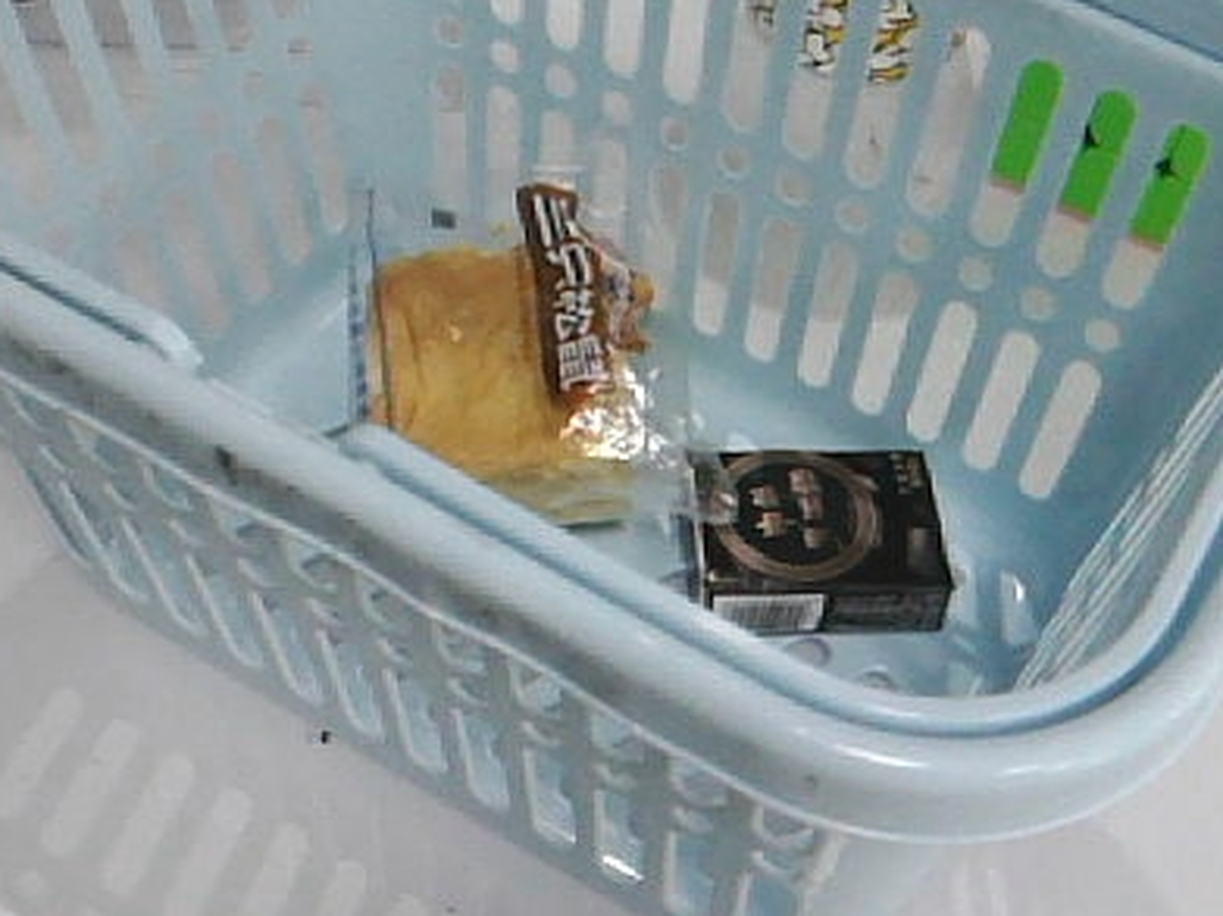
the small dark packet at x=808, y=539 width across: 7.1 cm
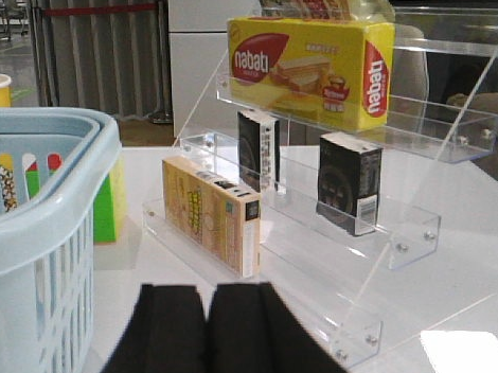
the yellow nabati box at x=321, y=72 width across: 9.0 cm
